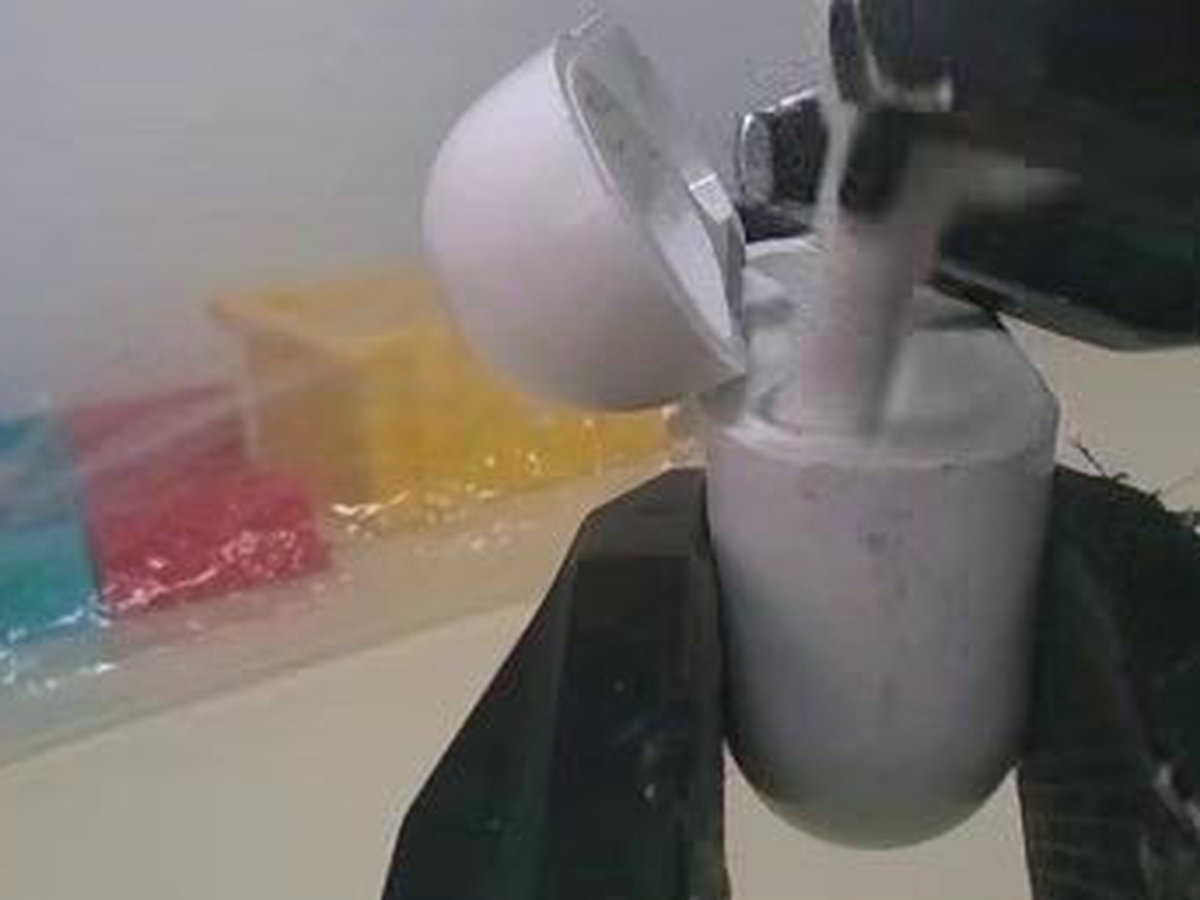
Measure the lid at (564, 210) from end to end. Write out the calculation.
Actual size ≈ 2.0 cm
Opposite edges: (493, 87), (674, 399)
Apparent size = √((674 - 493)² + (399 - 87)²) = 361 px
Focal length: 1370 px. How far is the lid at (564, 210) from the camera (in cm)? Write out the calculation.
Distance from the camera = focal length · actual size / apparent size = 1370 · 2.0 / 361 = 7.6 cm
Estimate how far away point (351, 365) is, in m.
0.496
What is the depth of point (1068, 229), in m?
0.070
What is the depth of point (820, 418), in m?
0.074
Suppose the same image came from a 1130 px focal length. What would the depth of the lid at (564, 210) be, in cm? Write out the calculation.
Distance from the camera = focal length · actual size / apparent size = 1130 · 2.0 / 361 = 6.3 cm
